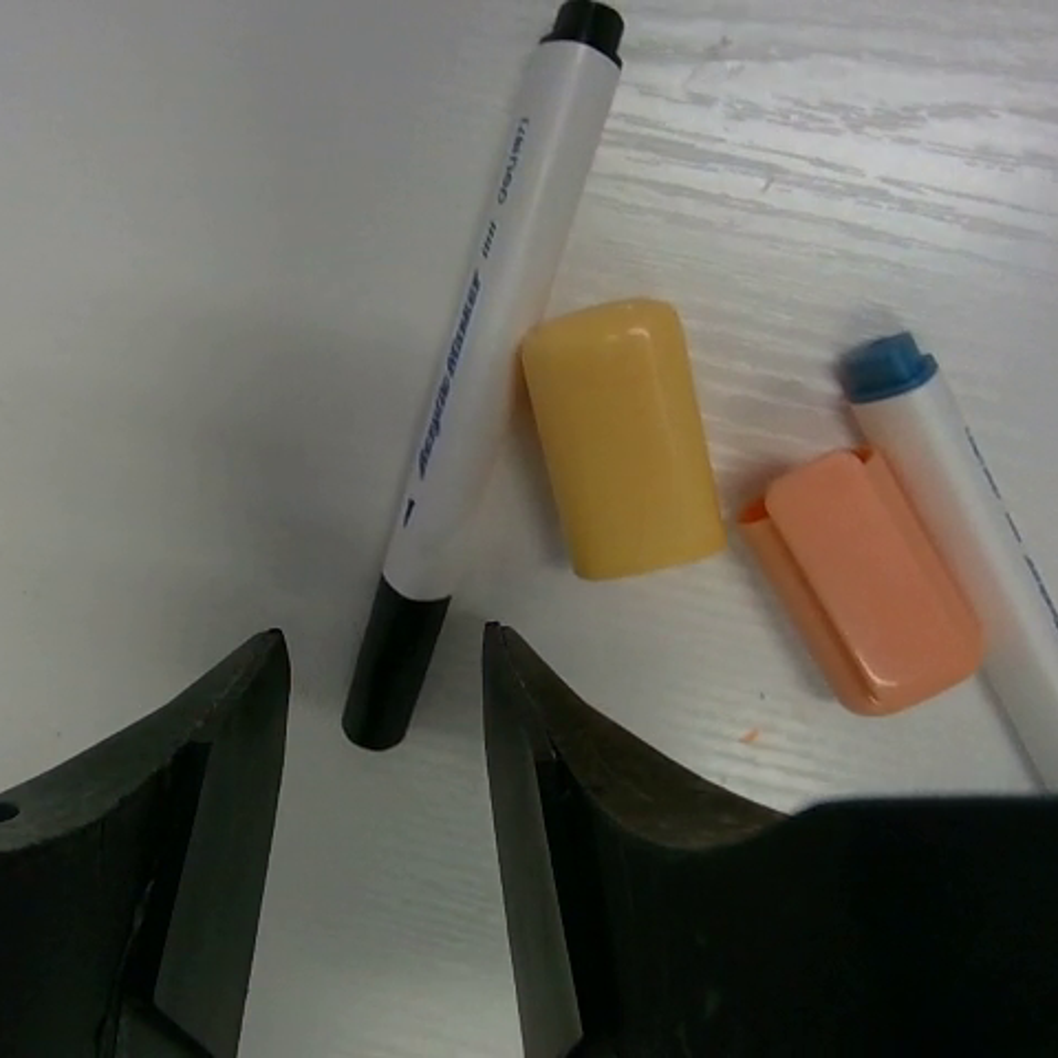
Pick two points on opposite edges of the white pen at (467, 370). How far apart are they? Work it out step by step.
Actual size ≈ 1.3 cm
Edges: (438, 361), (512, 384)
Size in the image = √((512 − 438)² + (384 − 361)²) = 77 px
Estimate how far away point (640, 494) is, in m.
0.131
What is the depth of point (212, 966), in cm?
9.2
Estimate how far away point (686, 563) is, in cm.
13.4
